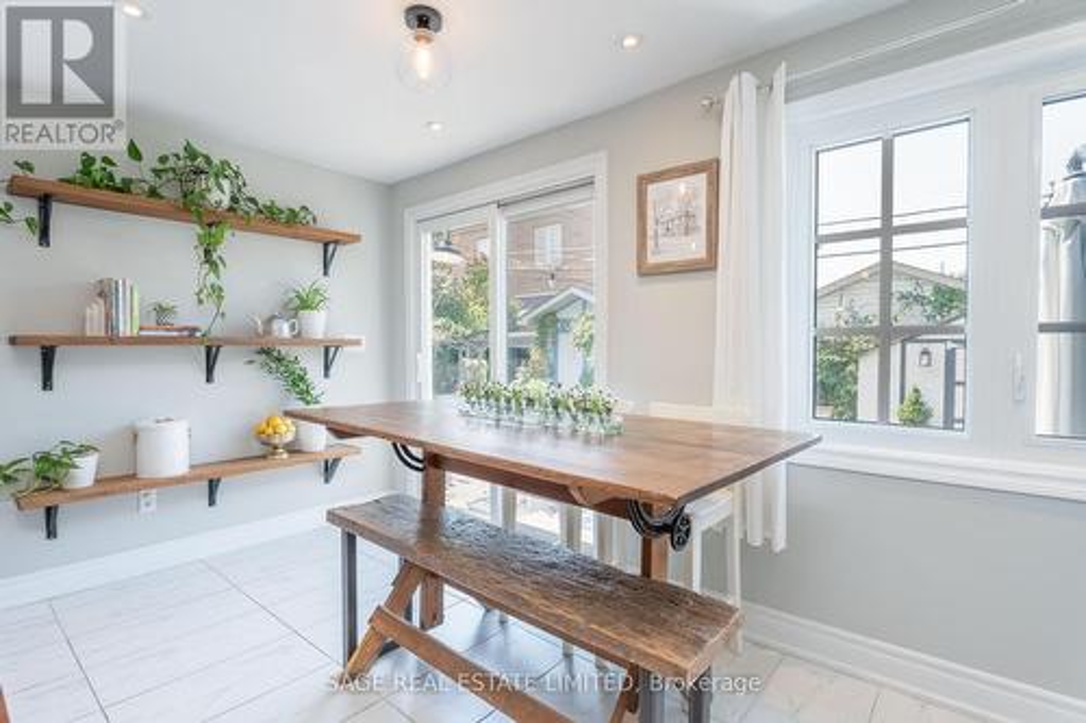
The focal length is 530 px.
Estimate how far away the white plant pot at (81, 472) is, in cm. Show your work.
Edge pixels: (81, 454), (81, 488)
Physical size ≈ 16.5 cm
Size in the image = 488 − 454 = 34 px
Distance from the camera = focal length × physical size / size in the image = 530 × 16.5 / 34 = 257.2 cm
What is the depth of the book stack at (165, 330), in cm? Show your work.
Edge pixels: (139, 330), (201, 330)
Physical size ≈ 33.3 cm
Size in the image = 201 − 139 = 62 px
Distance from the camera = focal length × physical size / size in the image = 530 × 33.3 / 62 = 284.7 cm
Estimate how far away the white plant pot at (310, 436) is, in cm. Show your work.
Edge pixels: (294, 436), (328, 436)
Physical size ≈ 22.0 cm
Size in the image = 328 − 294 = 34 px
Distance from the camera = focal length × physical size / size in the image = 530 × 22.0 / 34 = 342.9 cm
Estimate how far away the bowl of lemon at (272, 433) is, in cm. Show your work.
Edge pixels: (274, 414), (274, 457)
Physical size ≈ 26.8 cm
Size in the image = 457 − 414 = 43 px
Distance from the camera = focal length × physical size / size in the image = 530 × 26.8 / 43 = 330.3 cm
